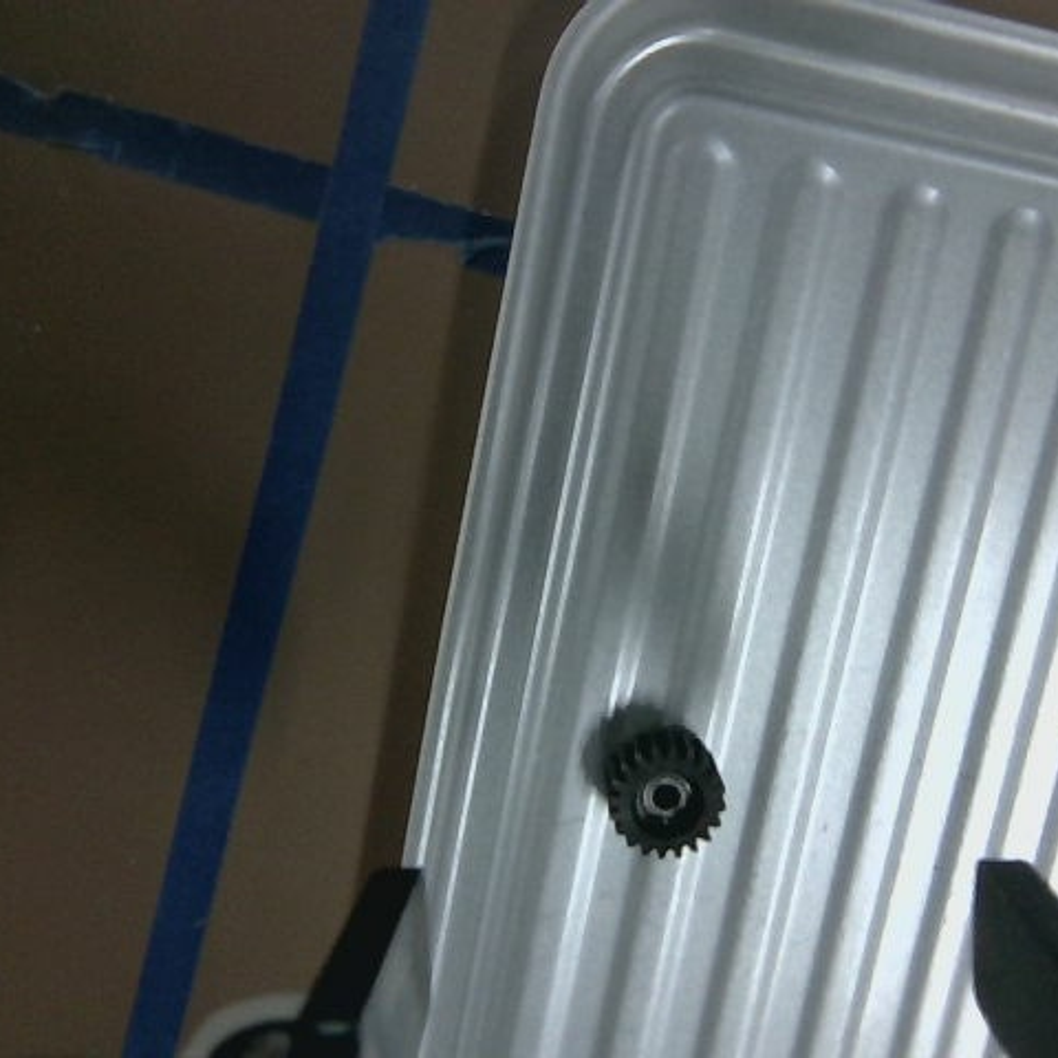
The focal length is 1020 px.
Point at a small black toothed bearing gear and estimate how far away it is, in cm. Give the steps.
Pixel: (662, 772)
Edge pixels: (641, 735), (686, 847)
Size in pixels = sqrt((686 - 641)^2 + (847 - 735)^2) = 121 px
Real size ≈ 2.1 cm
Depth = focal length * real size / size in pixels = 1020 * 2.1 / 121 = 17.7 cm
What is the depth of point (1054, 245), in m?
0.18
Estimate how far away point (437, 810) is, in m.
0.19
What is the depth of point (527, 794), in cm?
19.2
